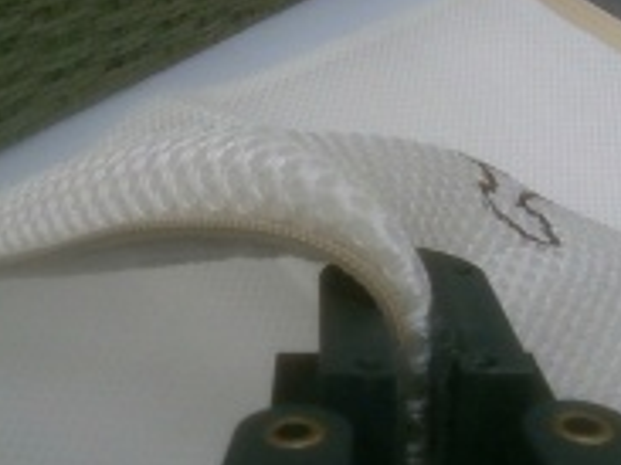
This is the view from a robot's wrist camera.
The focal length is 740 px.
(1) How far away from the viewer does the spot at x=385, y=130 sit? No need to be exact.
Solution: 0.33m
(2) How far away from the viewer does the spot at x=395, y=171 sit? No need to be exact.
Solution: 0.17m
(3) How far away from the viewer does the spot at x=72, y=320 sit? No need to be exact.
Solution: 0.24m
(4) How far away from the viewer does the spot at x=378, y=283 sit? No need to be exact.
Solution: 0.09m
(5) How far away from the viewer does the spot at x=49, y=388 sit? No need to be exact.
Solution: 0.23m
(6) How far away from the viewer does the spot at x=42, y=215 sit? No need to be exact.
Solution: 0.11m
